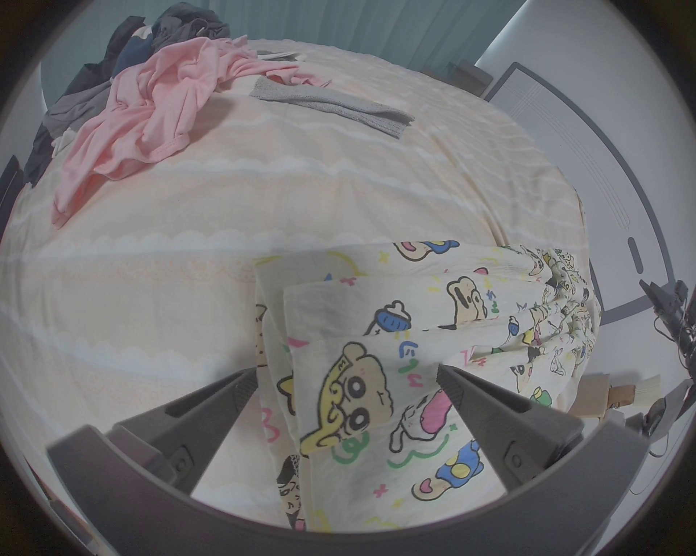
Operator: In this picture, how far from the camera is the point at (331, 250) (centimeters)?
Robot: Somewhere near 10.1 centimeters.
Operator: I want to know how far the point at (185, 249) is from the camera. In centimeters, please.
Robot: Approximately 9.7 centimeters.
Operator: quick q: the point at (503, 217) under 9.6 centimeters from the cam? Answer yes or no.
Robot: no
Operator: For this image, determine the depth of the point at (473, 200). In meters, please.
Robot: It's about 0.205 meters away.
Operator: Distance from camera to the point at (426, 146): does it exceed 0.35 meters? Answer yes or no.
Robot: no
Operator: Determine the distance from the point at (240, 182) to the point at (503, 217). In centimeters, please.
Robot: The distance is about 33.7 centimeters.
